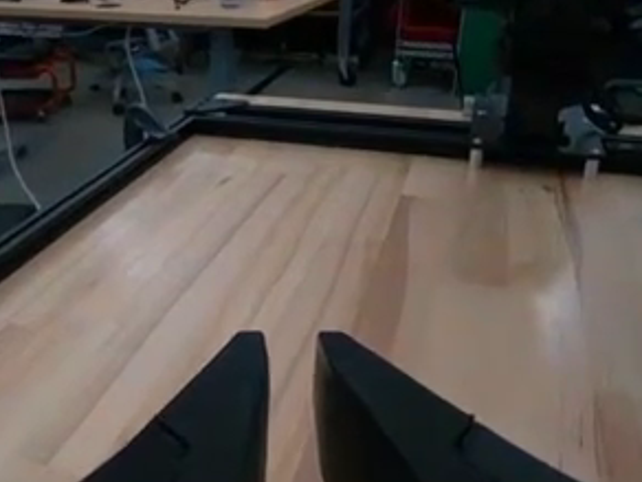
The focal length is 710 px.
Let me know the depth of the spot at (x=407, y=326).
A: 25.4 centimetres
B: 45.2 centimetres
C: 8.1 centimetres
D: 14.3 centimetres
B: 45.2 centimetres
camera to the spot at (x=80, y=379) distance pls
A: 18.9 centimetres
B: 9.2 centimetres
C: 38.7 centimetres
C: 38.7 centimetres
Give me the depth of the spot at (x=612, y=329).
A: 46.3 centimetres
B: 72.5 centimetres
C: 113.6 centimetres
A: 46.3 centimetres
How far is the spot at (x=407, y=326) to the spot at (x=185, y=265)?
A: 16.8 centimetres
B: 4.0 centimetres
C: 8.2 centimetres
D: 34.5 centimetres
A: 16.8 centimetres
